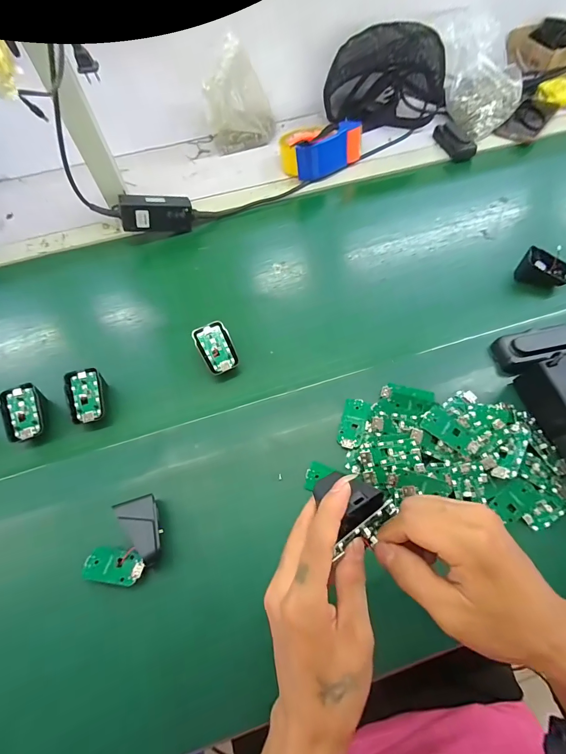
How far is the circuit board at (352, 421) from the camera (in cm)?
41.7
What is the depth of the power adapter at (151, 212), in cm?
58.7
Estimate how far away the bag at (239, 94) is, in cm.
69.3
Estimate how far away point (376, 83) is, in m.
0.666
